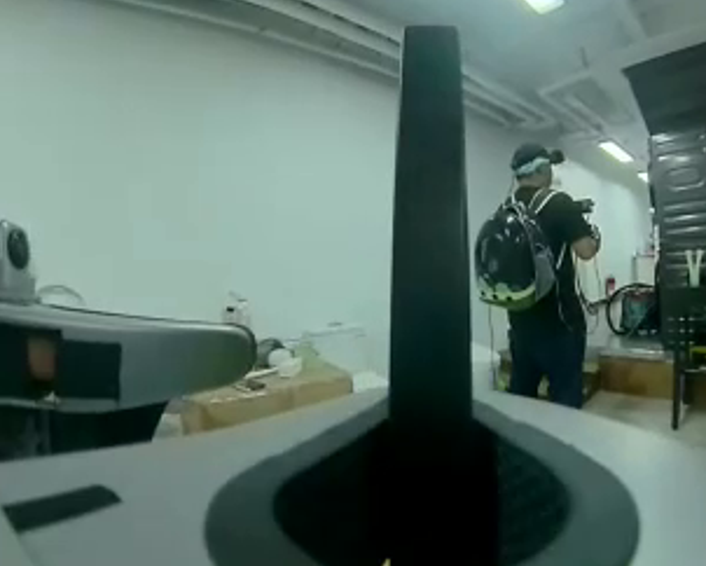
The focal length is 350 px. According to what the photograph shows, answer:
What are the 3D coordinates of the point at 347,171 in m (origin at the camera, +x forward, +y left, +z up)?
(2.206, 0.052, 0.706)

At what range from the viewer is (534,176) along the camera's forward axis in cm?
141.1

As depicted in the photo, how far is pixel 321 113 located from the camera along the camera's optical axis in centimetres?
209.4

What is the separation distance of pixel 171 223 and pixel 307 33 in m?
1.438

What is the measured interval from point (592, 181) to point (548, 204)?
14.172 ft

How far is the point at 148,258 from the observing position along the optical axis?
5.544ft

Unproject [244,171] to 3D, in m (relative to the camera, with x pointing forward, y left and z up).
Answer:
(1.891, 0.613, 0.590)

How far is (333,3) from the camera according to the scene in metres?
1.593

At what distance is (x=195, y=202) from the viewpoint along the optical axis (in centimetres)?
178.1

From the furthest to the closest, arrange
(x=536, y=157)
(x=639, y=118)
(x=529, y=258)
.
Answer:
(x=639, y=118)
(x=536, y=157)
(x=529, y=258)

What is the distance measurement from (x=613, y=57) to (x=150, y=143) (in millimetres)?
3164

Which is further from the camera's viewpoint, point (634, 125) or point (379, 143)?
point (634, 125)

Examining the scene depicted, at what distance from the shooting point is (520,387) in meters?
1.557

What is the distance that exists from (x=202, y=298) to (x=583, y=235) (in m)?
1.839

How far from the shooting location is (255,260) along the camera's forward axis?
1.958 metres

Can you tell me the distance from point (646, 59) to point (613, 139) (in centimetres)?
188.5

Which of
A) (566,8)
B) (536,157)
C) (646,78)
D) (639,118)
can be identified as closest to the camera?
(536,157)

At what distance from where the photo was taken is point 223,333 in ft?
0.465

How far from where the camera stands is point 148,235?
1683mm

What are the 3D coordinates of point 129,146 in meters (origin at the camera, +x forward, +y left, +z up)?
(1.595, 1.138, 0.624)

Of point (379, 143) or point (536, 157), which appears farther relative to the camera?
point (379, 143)

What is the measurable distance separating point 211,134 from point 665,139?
10.242ft

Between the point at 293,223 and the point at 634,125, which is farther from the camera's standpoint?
the point at 634,125
